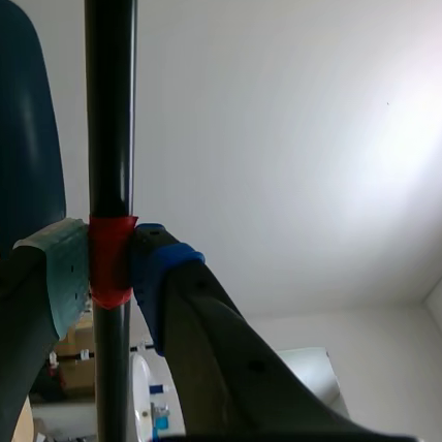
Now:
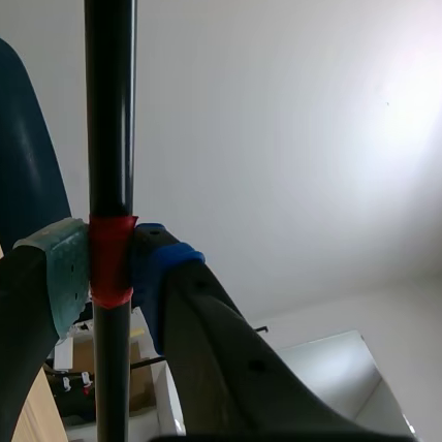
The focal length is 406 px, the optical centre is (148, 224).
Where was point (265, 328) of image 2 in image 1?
hidden
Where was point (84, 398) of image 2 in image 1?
[48, 378]
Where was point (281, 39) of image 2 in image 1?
[294, 52]
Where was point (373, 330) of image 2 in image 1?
[338, 349]
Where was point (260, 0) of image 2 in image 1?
[280, 9]
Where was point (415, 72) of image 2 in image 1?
[417, 105]
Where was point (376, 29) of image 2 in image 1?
[386, 56]
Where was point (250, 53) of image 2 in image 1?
[261, 60]
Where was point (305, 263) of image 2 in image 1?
[282, 275]
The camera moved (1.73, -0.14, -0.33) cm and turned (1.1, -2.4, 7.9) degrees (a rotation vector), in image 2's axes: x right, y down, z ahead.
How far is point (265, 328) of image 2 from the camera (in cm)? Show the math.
Same point in image 1: hidden, so can't triangulate
Depth by eye ≈ 252.4 cm
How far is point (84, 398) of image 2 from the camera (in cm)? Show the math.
Same point in image 1: (48, 378)
Lens distortion: small
Without the rotation = (48, 378) rotated by (-1.1, 2.4, -7.9) degrees = (88, 397)
Disparity in x = 88 - 84 = 4 px, too small to triangulate
Depth by eye ≈ 211.6 cm
